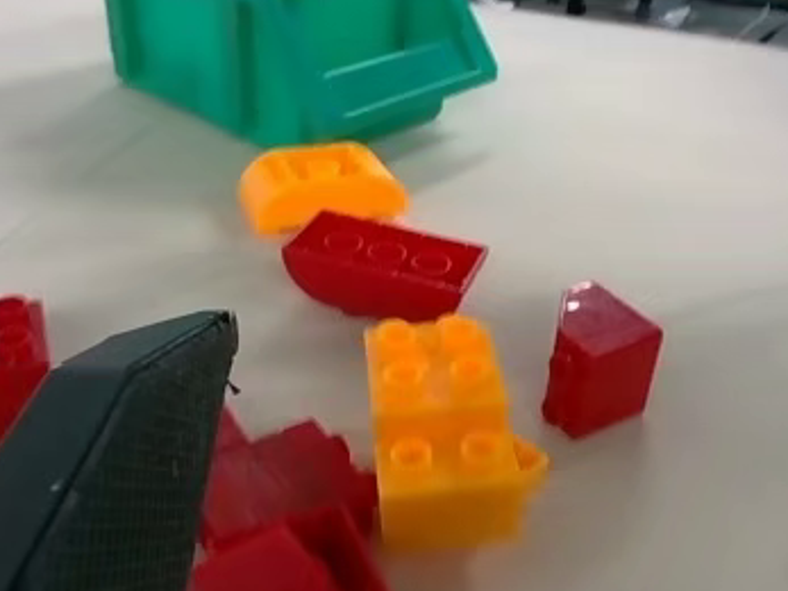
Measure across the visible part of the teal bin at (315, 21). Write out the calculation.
Actual size ≈ 17.5 cm
Edges: (112, 40), (467, 7)
Apparent size = √((467 − 112)² + (40 − 7)²) = 357 px
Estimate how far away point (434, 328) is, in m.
0.231
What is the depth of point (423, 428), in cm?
20.4
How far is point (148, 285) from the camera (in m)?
0.301
